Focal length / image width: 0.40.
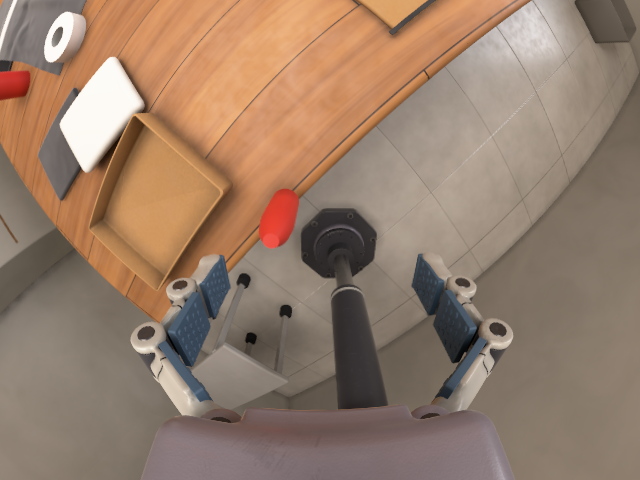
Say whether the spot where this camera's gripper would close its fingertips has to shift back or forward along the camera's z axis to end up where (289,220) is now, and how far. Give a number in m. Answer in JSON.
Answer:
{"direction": "forward", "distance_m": 0.161}

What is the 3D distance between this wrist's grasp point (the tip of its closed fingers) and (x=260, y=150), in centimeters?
28.4

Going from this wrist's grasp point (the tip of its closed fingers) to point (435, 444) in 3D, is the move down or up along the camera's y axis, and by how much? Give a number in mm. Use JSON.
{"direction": "down", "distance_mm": 22}

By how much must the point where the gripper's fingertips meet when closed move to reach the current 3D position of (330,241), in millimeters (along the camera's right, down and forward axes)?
(45, -11, 973)

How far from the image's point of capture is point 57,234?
890 millimetres

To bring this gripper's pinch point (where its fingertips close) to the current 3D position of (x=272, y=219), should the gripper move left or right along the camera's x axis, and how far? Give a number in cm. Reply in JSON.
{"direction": "left", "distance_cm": 5.4}

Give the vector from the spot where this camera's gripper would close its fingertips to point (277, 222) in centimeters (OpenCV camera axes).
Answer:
(-4.8, -3.7, 14.1)

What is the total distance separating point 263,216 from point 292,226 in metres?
0.037

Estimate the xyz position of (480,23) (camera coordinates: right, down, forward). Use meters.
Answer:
(0.269, -0.362, 0.254)

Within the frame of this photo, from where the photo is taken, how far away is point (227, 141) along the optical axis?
13.89 inches

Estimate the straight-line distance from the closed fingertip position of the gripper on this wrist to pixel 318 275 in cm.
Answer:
119.4

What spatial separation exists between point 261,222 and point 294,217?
0.048m

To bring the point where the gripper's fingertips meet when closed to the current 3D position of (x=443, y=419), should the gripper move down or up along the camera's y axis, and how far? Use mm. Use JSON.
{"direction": "down", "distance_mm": 21}

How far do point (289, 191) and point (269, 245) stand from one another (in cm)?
13.1

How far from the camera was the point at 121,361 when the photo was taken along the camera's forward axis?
1071 millimetres

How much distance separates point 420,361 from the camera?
50.56 inches

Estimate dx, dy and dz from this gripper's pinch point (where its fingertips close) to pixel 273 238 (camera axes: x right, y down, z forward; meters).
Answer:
(-0.051, -0.019, 0.132)

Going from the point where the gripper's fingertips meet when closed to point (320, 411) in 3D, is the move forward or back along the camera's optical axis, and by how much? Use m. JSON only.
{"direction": "back", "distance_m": 0.091}

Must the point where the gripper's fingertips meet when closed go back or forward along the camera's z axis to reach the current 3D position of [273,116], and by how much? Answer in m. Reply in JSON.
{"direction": "forward", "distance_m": 0.200}

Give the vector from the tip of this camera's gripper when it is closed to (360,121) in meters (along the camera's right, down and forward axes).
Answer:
(0.059, -0.191, 0.205)
